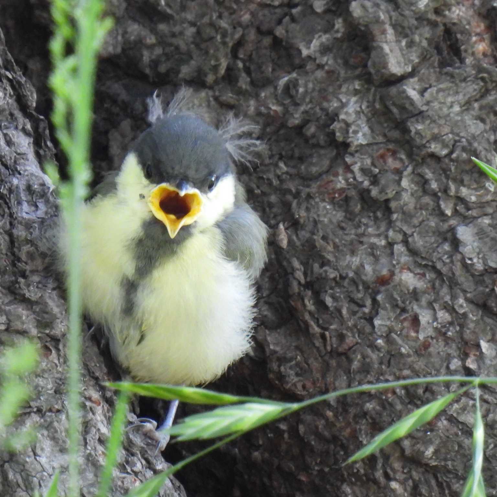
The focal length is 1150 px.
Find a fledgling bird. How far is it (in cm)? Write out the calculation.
Location: (174, 250)
Opposite edges: (166, 422), (182, 91)
Size in pixels = sqrt((182 - 166)^2 + (422 - 91)^2) = 331 px
Real size ≈ 8.2 cm
Distance from the camera = focal length * real size / size in pixels = 1150 * 8.2 / 331 = 28.5 cm
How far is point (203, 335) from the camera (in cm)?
28.4
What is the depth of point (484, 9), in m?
0.29
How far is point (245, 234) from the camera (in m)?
0.29
